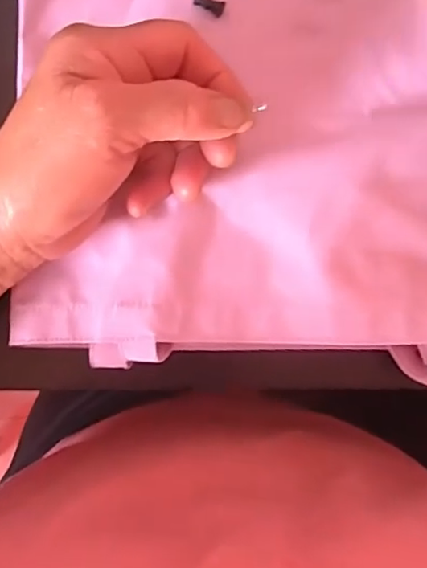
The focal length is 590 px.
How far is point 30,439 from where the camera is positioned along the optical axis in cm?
47.3

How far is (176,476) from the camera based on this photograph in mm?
315

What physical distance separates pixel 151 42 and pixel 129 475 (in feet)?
0.704

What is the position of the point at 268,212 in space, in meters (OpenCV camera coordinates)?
(0.024, -0.035, 0.279)

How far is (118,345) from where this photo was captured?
0.877ft

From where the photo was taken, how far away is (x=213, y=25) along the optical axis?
29.0cm

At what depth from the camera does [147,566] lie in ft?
0.825

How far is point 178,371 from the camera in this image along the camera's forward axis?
1.399ft

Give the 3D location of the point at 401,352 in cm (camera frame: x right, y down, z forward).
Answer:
(8.4, 2.8, 29.1)

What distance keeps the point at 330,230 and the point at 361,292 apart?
30 millimetres

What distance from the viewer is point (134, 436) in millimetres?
364

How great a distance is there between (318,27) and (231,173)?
3.56 inches

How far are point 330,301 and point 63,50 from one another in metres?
0.157

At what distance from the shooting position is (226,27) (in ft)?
0.952

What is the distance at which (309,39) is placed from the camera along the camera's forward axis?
0.960 feet

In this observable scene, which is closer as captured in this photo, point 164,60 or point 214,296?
point 164,60

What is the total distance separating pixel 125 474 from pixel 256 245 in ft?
0.449

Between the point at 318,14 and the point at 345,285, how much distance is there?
13.7 cm

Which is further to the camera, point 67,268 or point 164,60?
point 67,268

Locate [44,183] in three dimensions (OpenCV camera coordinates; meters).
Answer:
(-0.061, -0.037, 0.205)
